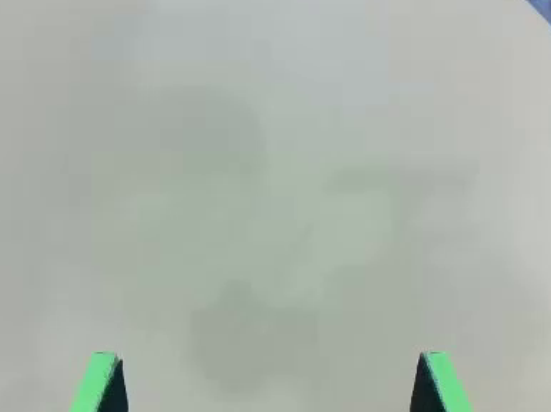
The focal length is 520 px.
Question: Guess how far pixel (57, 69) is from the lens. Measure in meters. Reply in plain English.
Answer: It's about 0.257 m away.

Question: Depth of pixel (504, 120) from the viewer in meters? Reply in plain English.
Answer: Its depth is about 0.313 m.

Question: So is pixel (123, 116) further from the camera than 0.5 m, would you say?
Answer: no

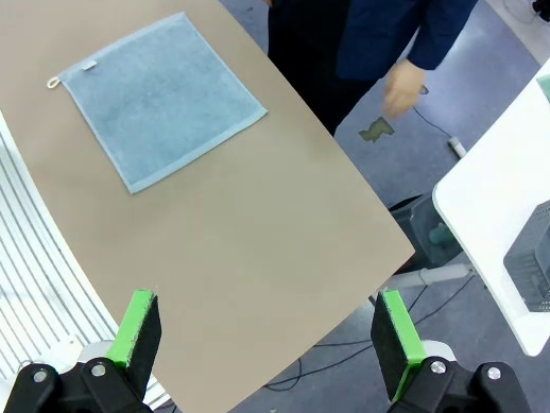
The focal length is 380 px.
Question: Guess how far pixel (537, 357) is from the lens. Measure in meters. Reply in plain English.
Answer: It's about 1.895 m away.

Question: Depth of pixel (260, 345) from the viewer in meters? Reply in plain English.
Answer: Its depth is about 0.702 m.

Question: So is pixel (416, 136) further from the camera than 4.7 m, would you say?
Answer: no

